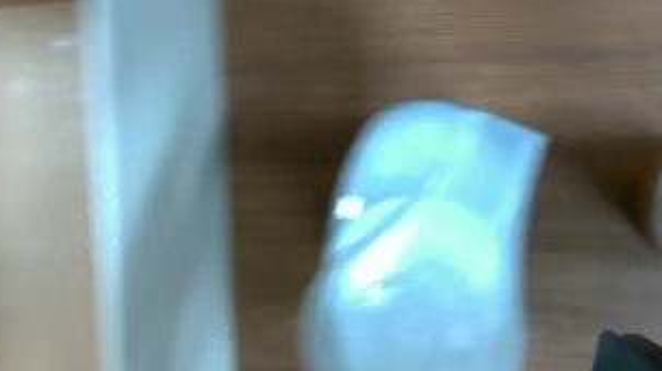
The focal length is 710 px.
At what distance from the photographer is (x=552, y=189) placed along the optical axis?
0.272m

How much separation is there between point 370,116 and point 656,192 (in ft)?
0.356

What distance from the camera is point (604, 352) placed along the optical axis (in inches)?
3.87

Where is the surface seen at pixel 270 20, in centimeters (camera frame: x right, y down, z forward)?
(-2.5, -6.8, 28.4)

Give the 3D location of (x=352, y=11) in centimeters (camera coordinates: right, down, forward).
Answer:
(0.9, -7.0, 27.8)

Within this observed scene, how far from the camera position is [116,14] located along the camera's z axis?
0.194 metres

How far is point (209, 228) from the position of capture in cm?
27.1

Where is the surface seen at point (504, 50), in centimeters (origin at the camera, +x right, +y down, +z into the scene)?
(6.7, -5.2, 27.0)

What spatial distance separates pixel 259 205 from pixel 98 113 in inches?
4.33

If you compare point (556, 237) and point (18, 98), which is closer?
point (556, 237)

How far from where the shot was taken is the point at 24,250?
0.310m

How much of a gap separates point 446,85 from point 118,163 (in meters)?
0.136

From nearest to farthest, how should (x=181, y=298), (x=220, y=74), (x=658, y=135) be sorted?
(x=181, y=298)
(x=658, y=135)
(x=220, y=74)

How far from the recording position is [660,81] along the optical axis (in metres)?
0.262

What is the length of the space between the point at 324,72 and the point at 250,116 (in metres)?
0.035

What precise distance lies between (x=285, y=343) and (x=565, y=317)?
0.359 feet

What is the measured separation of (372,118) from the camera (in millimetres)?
280

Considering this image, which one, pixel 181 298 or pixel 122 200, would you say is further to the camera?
pixel 181 298

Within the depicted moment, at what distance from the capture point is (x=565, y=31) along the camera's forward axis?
0.871 ft

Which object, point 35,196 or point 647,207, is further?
point 35,196

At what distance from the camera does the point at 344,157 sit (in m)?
0.284

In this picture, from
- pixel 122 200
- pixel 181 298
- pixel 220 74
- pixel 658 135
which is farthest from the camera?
pixel 220 74

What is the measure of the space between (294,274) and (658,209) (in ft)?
0.454
